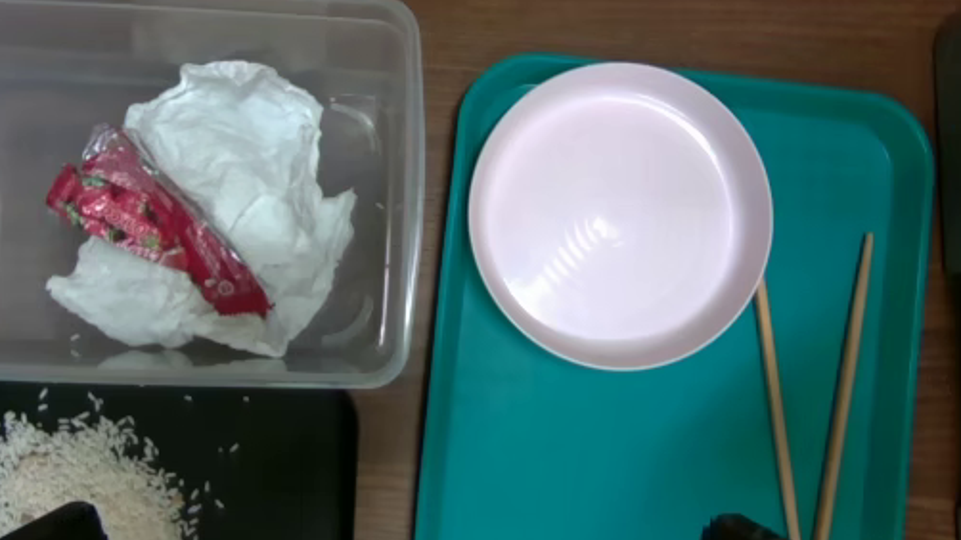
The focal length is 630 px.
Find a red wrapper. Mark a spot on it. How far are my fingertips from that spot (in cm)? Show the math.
Where the fingertips would meet: pixel (400, 538), depth: about 9.5 cm
Red wrapper: pixel (111, 198), depth: about 34.6 cm
Forward = object depth - fingertip depth = 34.6 - 9.5 = 25.1 cm
Right of the fingertips: about -16.3 cm
Down from the fingertips: about -10.0 cm
Distance = sqrt(forward^2 + right^2 + down^2) = sqrt(25.1^2 + (-16.3)^2 + (-10.0)^2) = 31.6 cm
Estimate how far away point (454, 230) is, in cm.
38.5
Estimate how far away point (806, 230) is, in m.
0.401
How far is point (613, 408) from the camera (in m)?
0.394
